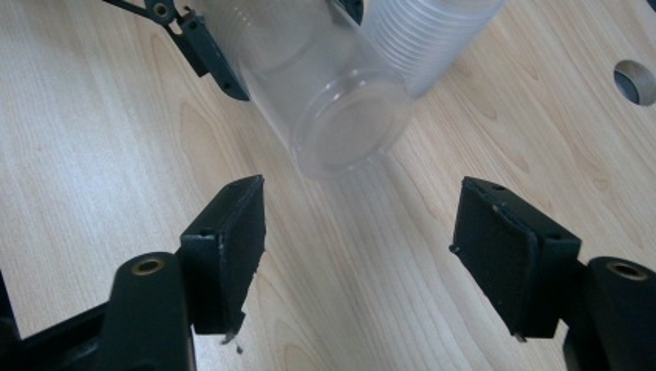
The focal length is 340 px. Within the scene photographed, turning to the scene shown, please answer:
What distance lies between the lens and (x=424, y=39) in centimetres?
19.6

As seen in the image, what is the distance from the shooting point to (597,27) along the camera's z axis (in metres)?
0.331

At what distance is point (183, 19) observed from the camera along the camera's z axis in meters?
0.128

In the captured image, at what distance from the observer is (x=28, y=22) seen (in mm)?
225

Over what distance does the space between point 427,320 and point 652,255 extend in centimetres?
20.4

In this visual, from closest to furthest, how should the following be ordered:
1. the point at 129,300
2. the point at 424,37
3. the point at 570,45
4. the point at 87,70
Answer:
the point at 129,300 → the point at 424,37 → the point at 87,70 → the point at 570,45

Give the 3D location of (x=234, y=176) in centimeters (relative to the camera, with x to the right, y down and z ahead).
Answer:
(-6.2, -0.5, 22.5)

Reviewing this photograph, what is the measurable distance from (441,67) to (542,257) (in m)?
0.191

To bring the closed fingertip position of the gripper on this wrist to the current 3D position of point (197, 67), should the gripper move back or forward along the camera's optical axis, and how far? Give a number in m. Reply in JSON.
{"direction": "forward", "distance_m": 0.032}

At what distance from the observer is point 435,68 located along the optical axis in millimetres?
227

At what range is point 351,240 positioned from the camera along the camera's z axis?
228 millimetres

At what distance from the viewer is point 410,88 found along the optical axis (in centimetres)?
25.1

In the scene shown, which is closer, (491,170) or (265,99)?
(265,99)

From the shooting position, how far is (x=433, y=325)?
0.734 feet

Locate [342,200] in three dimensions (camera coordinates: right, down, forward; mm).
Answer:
(11, 11, 235)

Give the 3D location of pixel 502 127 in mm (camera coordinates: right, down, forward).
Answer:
(144, -48, 277)

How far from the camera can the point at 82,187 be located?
0.205m

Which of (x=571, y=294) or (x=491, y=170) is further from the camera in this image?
(x=491, y=170)

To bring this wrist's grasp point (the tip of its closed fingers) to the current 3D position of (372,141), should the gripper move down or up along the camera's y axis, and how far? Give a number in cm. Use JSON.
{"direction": "up", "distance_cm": 2.4}

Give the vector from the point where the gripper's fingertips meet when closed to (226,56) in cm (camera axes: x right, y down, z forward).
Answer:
(-5.1, -6.0, 2.7)

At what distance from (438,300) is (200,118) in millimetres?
205

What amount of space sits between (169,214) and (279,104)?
130 mm

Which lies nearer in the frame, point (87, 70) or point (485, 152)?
point (87, 70)

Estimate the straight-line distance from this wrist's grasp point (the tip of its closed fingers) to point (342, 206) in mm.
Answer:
121

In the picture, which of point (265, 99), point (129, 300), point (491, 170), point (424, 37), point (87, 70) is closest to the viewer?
point (129, 300)

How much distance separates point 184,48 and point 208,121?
9.6 centimetres
